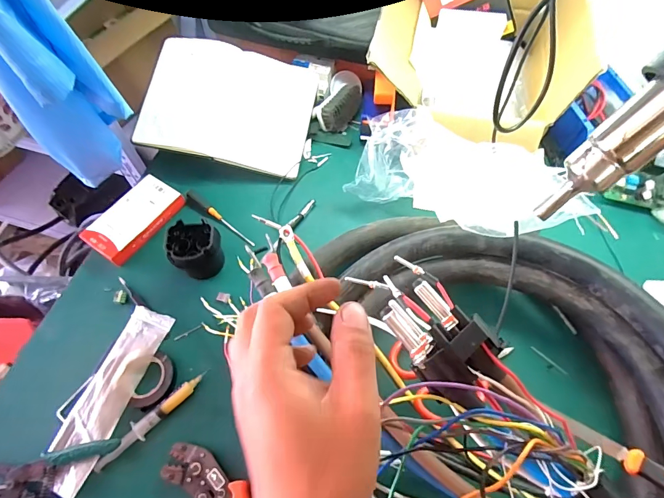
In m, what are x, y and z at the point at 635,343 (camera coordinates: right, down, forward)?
(0.364, 0.113, 0.465)

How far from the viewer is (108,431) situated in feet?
1.56

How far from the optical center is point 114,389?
50.4 centimetres

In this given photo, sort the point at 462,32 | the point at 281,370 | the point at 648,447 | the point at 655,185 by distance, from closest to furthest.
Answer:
the point at 281,370, the point at 648,447, the point at 655,185, the point at 462,32

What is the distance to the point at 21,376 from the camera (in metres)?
0.53

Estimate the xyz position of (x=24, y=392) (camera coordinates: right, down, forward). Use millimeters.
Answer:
(-422, 198, 533)

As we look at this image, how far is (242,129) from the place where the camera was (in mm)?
705

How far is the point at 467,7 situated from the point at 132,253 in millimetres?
725

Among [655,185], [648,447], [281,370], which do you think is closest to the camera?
[281,370]

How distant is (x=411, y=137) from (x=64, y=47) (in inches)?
18.91

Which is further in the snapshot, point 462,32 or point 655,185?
point 462,32

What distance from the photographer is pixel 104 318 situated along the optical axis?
1.922 feet

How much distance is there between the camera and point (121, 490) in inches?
17.87

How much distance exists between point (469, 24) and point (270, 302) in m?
0.73

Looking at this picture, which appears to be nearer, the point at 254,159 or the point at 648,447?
the point at 648,447

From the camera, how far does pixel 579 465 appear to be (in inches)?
10.17

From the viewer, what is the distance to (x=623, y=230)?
24.76 inches

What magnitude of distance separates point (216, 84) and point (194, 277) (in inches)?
14.49

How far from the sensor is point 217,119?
2.285 feet

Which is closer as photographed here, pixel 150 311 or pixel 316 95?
pixel 150 311

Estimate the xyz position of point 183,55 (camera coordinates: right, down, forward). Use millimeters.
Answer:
(-266, -346, 694)

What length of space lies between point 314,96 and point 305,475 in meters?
0.69

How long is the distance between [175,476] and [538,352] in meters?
0.50
